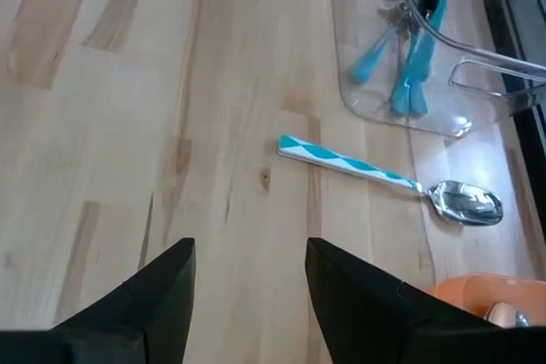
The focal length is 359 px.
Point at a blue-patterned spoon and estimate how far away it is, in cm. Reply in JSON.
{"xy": [381, 175], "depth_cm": 29.6}
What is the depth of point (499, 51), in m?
0.41
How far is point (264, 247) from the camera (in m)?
0.26
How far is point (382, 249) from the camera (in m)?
0.28
